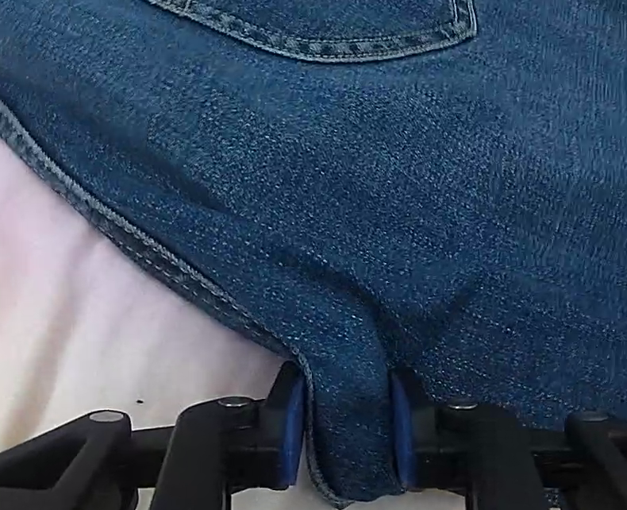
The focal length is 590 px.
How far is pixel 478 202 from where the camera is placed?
6.54 inches

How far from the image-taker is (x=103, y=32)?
0.529ft

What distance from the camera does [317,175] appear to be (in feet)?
0.51

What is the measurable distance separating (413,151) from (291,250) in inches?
1.82

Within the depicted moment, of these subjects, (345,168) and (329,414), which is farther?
(345,168)

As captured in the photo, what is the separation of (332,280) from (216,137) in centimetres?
5.0

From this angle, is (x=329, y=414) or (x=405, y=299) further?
(x=405, y=299)

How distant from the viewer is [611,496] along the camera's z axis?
0.07m

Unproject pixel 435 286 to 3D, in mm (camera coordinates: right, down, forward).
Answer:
(33, 9, 158)

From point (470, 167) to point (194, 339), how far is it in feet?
0.31

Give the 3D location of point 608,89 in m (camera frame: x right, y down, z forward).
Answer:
(0.114, -0.064, 0.200)

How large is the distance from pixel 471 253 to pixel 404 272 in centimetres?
2.1

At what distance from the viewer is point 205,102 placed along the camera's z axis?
0.516ft

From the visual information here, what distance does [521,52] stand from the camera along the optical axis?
0.655ft

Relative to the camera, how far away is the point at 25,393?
0.459 ft

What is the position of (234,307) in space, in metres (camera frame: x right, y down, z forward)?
(-0.021, 0.014, 0.152)

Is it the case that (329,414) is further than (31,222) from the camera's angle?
No

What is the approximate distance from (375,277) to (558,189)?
6.9cm

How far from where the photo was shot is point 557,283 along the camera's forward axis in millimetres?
161

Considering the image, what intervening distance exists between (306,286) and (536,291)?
65mm

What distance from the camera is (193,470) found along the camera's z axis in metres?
0.08
